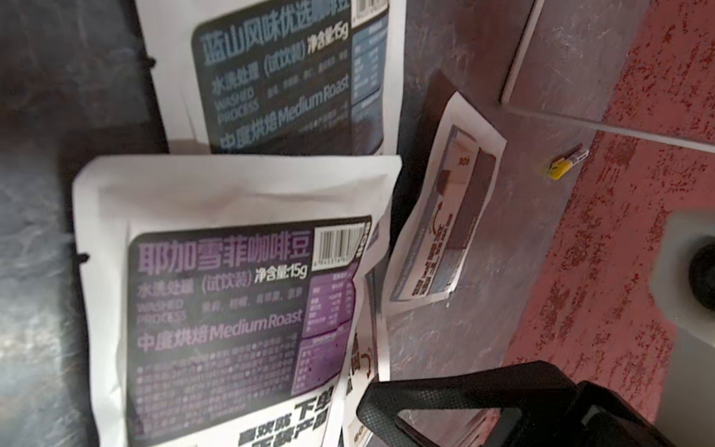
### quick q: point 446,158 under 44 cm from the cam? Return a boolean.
true

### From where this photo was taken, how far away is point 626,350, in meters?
0.716 m

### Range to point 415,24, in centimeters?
19.6 cm

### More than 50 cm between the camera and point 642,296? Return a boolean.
true

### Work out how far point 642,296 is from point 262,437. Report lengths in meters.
0.695 m

